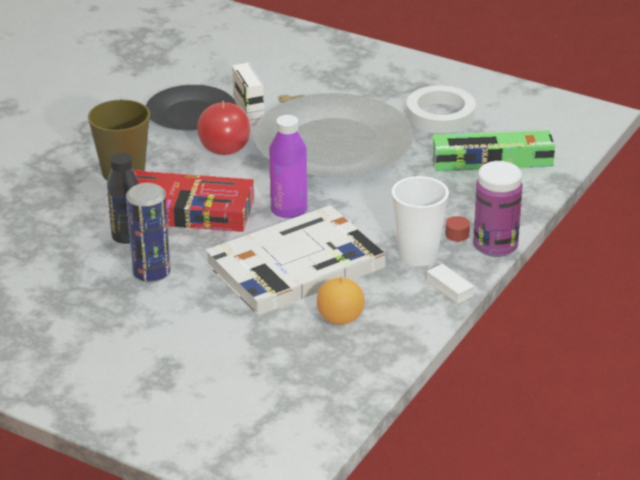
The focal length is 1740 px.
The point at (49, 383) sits 2.22 m from the camera.
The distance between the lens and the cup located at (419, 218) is 2.37 m.
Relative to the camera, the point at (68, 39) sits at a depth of 2.98 m.
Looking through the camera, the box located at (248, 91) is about 2.70 m away.
